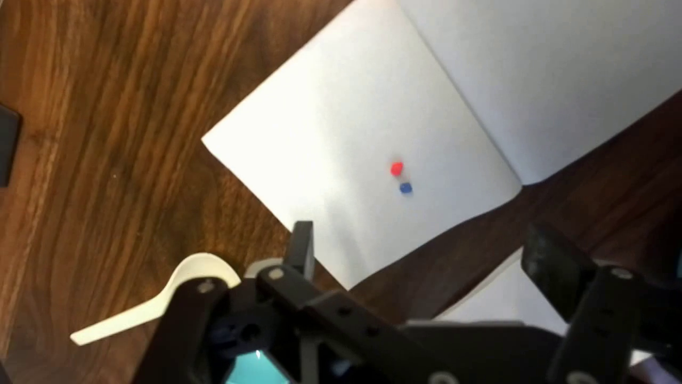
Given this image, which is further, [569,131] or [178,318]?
[569,131]

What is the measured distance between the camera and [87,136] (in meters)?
0.203

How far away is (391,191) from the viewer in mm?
206

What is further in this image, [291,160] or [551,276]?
[291,160]

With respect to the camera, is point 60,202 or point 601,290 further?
point 60,202

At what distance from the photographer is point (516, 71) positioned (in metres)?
0.176

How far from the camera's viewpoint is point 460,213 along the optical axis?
0.210m

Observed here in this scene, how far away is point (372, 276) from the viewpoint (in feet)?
0.764

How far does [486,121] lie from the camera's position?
18.6 centimetres

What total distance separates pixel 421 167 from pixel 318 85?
0.214ft

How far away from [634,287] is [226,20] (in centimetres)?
18.0

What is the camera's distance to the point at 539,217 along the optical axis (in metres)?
0.208

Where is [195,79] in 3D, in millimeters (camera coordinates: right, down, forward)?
(-71, -54, 186)

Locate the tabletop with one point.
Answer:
(132,133)

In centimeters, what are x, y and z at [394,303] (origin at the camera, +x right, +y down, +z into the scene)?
(3.1, 6.8, 24.2)

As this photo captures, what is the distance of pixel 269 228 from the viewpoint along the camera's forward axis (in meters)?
0.222

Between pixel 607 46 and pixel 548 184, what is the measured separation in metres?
0.067

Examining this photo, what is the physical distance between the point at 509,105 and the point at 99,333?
0.959 ft
